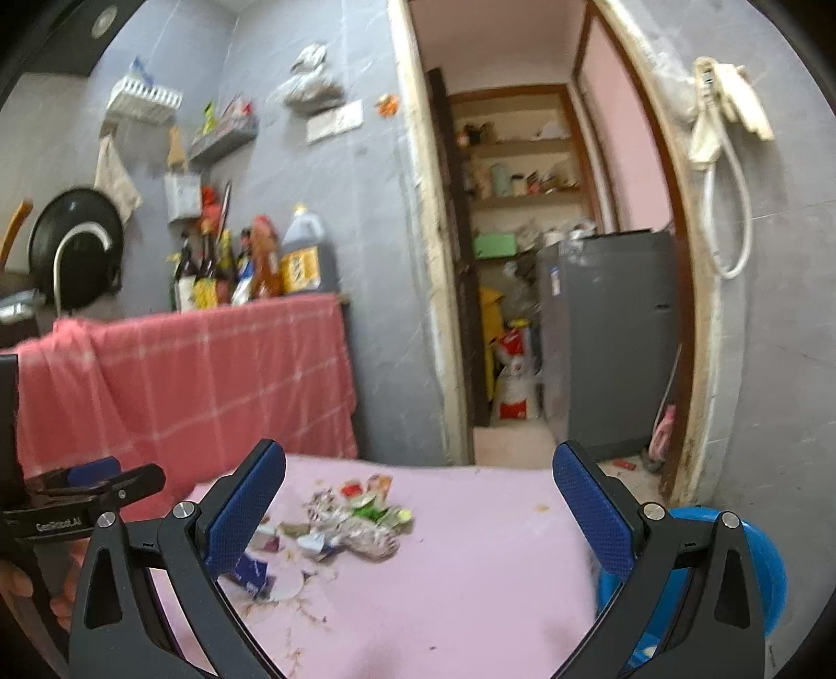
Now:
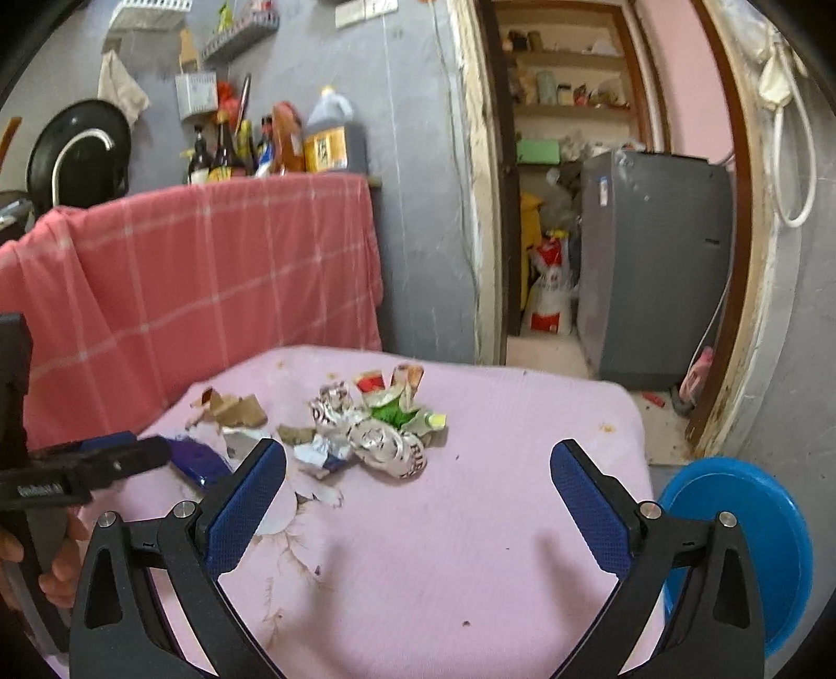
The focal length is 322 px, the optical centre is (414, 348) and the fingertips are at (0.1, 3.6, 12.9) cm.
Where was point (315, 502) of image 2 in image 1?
[317, 576]
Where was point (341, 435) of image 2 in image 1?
[332, 528]
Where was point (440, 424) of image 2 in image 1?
[407, 518]
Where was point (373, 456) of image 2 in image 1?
[357, 543]
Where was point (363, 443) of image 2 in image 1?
[350, 533]
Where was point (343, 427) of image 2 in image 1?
[333, 523]
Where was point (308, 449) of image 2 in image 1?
[308, 540]
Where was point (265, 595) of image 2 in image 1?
[286, 639]
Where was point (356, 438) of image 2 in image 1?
[344, 531]
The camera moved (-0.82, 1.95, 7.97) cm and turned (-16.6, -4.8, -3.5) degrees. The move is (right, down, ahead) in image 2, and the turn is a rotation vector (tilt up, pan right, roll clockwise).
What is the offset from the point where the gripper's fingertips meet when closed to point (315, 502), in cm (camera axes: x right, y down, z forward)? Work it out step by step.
Match in image 1: (317, 576)
Lens distortion: too large to triangulate
Depth ≈ 17.3 cm
Right of the camera ≈ -6.0 cm
Down from the camera ≈ 9.3 cm
From the fingertips = (right, down, depth) - fingertips = (-6.0, 9.3, 17.3) - (0.1, 3.6, 12.9) = (-6.1, 5.7, 4.4) cm
Between the fingers? no
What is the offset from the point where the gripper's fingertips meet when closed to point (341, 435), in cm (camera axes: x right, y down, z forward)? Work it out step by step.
Match in image 1: (332, 528)
Lens distortion: too large to triangulate
Depth ≈ 20.7 cm
Right of the camera ≈ -4.9 cm
Down from the camera ≈ 5.8 cm
From the fingertips = (right, down, depth) - fingertips = (-4.9, 5.8, 20.7) - (0.1, 3.6, 12.9) = (-5.0, 2.2, 7.8) cm
Between the fingers? no
